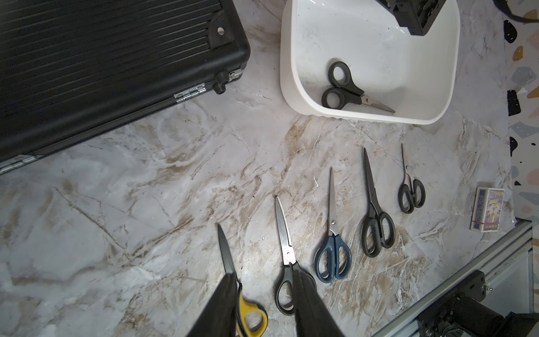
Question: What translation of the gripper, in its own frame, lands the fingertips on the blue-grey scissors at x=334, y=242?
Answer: 105 millimetres right, 134 millimetres down and 153 millimetres forward

